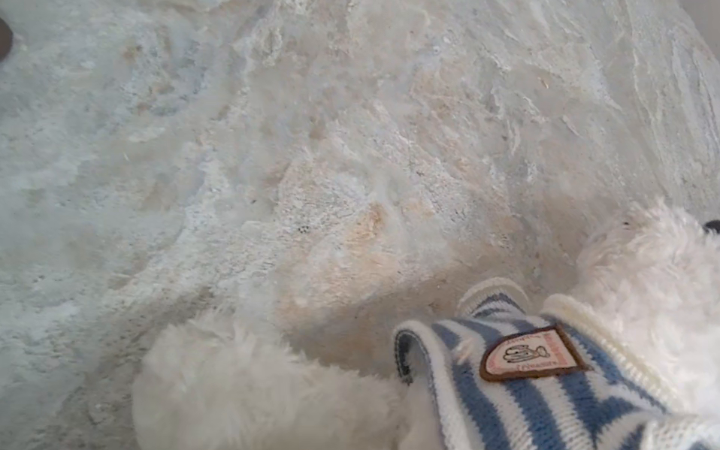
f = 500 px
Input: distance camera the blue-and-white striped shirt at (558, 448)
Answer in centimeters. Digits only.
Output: 13.3
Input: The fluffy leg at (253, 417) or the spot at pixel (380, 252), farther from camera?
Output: spot at pixel (380, 252)
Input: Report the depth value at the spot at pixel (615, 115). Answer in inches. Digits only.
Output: 17.5
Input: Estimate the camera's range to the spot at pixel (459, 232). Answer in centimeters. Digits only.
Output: 32.2
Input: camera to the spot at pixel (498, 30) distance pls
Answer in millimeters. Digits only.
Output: 439
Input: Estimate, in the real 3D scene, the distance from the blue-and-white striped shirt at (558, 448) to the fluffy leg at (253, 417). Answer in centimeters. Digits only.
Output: 10.8
